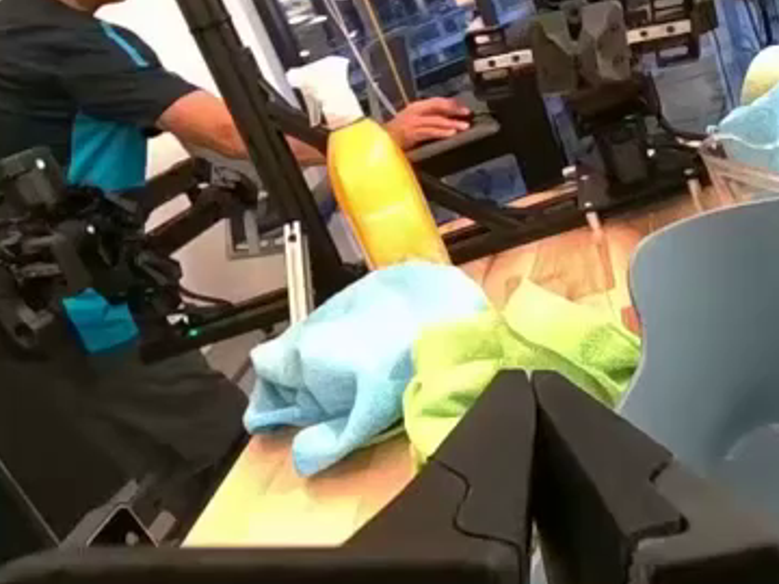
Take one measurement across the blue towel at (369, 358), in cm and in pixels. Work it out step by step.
Real size ≈ 21.2 cm
Edge pixels: (257, 432), (479, 286)
Size in the image = sqrt((479 - 257)^2 + (432 - 286)^2) = 266 px
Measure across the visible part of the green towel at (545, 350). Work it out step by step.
Real size ≈ 14.0 cm
Edge pixels: (406, 393), (621, 328)
Size in the image = sqrt((621 - 406)^2 + (393 - 328)^2) = 225 px
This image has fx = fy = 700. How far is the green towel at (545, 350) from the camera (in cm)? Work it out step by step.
Distance from the camera = focal length * real size / size in the image = 700 * 14.0 / 225 = 43.6 cm
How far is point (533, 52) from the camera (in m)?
0.544
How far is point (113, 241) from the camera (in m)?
0.826
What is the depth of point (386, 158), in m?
0.644
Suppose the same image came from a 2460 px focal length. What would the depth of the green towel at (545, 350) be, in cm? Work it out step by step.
Distance from the camera = focal length * real size / size in the image = 2460 * 14.0 / 225 = 153.1 cm
